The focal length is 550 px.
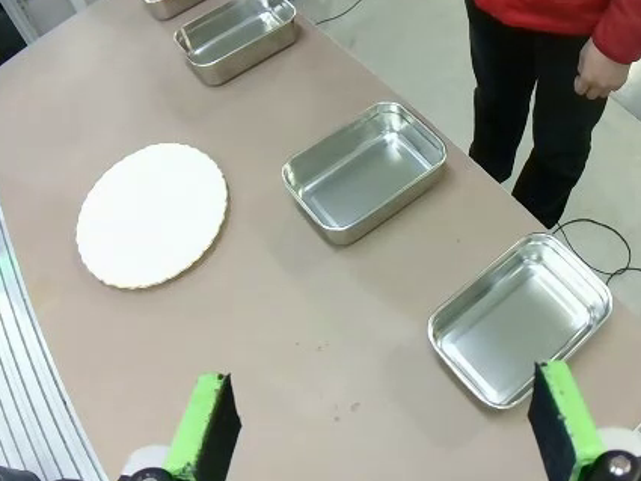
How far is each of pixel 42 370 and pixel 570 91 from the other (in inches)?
42.19

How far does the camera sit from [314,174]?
2.300ft

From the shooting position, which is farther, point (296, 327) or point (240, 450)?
point (296, 327)

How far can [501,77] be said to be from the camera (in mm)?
1108

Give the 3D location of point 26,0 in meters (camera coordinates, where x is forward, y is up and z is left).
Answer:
(2.716, 1.412, 1.781)

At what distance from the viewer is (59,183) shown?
0.79 m

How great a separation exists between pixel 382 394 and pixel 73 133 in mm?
648

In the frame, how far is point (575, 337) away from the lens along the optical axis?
55.0cm

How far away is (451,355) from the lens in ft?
1.87

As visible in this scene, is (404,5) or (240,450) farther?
(404,5)

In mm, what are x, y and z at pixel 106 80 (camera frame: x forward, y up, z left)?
(887, 279, 381)

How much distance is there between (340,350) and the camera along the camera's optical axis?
59.8cm

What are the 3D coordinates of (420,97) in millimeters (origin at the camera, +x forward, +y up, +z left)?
(1922, 524, -360)

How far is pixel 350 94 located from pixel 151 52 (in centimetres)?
38.9

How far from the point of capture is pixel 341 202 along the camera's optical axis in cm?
68.8

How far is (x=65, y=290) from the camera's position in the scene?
0.69 m

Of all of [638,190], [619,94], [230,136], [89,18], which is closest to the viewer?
[230,136]

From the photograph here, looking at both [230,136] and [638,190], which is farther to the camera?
[638,190]

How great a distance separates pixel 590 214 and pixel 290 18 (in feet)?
4.01

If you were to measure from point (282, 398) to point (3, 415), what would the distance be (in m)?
0.54

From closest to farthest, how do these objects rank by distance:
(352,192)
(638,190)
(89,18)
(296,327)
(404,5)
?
(296,327)
(352,192)
(89,18)
(638,190)
(404,5)

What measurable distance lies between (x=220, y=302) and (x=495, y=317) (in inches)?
12.68

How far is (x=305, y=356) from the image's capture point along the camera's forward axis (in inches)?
23.64
